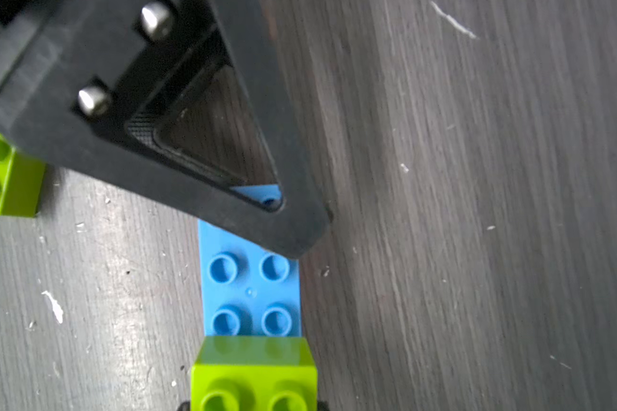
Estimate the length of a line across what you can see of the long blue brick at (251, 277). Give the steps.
Physical size ≈ 3.1 cm
Edge pixels: (202, 280), (298, 276)
Apparent size = √((298 − 202)² + (280 − 276)²) = 96 px
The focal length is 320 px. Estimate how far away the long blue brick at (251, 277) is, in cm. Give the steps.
Distance = focal length × physical size ÷ apparent size = 320 × 3.1 ÷ 96 = 10.3 cm
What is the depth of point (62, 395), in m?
0.149
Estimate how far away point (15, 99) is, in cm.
6.5
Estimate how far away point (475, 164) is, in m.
0.134
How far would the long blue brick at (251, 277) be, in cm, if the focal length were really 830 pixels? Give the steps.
Distance = focal length × physical size ÷ apparent size = 830 × 3.1 ÷ 96 = 26.8 cm
